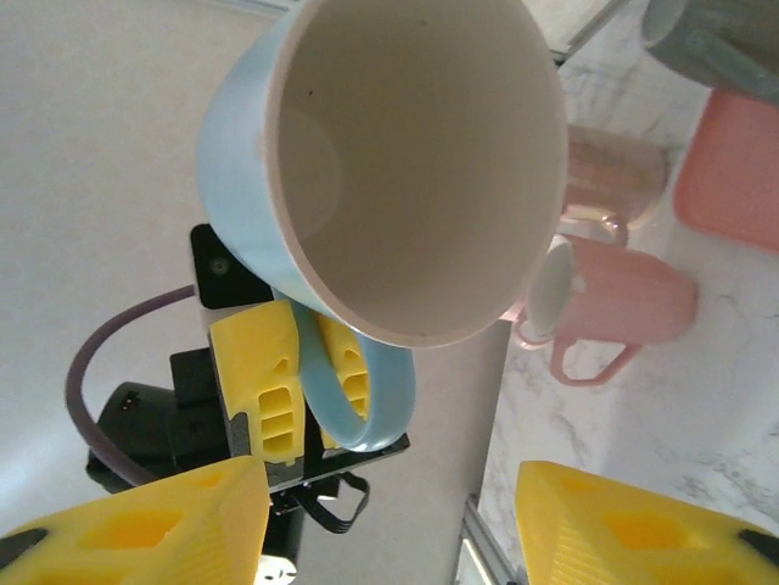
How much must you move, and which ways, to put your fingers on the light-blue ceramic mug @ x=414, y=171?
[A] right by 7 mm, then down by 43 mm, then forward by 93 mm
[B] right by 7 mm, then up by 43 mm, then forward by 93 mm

B

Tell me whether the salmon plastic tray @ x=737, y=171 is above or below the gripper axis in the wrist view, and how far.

up by 9 mm

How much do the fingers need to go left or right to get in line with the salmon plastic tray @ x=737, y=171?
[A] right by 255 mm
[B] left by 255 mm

A

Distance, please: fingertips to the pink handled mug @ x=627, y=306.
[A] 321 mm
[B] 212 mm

A

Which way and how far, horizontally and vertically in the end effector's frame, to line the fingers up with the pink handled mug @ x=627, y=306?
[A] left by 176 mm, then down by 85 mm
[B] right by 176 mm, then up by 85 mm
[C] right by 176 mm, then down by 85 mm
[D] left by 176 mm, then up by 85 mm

C

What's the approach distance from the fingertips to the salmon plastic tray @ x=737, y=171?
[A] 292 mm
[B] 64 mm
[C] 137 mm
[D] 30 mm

A

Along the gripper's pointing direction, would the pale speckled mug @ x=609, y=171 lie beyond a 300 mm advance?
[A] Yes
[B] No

A

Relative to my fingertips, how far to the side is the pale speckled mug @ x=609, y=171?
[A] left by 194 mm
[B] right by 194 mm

B

